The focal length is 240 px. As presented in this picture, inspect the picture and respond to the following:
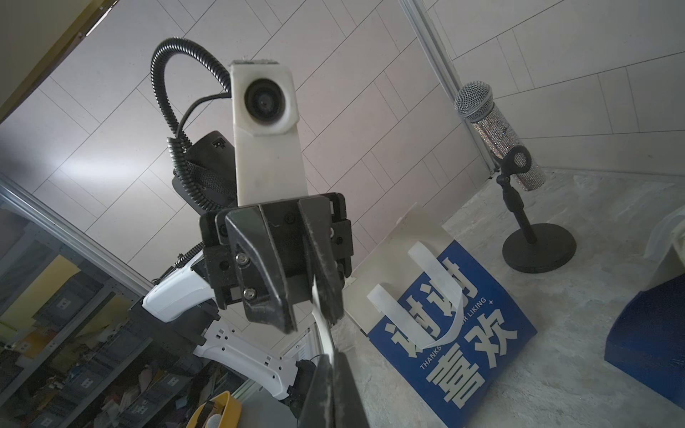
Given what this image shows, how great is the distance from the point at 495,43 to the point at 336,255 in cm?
62.5

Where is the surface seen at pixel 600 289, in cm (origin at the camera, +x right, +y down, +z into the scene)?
(42.7, 9.2, 38.0)

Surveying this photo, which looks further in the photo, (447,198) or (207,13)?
(447,198)

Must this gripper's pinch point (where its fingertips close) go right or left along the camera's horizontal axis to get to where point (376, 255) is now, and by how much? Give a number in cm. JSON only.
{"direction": "right", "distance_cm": 6.7}

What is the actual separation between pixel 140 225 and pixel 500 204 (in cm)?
98.9

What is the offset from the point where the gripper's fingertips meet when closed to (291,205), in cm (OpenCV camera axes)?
(-3.1, -6.5, 8.2)

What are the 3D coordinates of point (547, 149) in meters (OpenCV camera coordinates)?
(0.530, -0.179, 0.590)

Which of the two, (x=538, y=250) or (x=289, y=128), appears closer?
(x=289, y=128)

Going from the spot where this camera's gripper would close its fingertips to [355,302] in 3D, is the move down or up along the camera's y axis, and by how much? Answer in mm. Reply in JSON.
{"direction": "down", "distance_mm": 57}

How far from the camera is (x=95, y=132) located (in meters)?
0.601

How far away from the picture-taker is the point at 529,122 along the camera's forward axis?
0.583m

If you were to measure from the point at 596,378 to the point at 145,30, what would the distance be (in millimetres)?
1046

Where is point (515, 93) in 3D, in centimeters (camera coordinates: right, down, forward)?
(43.2, -29.2, 56.4)

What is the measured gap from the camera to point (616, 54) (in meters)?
0.379

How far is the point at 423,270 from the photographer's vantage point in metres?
0.368

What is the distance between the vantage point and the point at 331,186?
0.733 m

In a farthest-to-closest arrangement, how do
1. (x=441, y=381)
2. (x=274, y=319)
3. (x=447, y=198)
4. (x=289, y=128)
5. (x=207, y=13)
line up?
(x=447, y=198) > (x=207, y=13) > (x=441, y=381) > (x=289, y=128) > (x=274, y=319)

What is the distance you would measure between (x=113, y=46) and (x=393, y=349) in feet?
2.821

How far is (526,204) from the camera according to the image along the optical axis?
585 mm

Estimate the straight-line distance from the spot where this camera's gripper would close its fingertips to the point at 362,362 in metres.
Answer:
0.571

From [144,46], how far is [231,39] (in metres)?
0.203

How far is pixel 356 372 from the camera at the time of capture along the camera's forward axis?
0.588 metres

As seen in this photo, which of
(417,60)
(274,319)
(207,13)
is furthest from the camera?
(417,60)

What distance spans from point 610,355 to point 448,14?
67.6 cm

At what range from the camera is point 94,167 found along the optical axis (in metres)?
0.618

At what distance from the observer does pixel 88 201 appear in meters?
0.634

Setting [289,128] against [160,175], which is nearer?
[289,128]
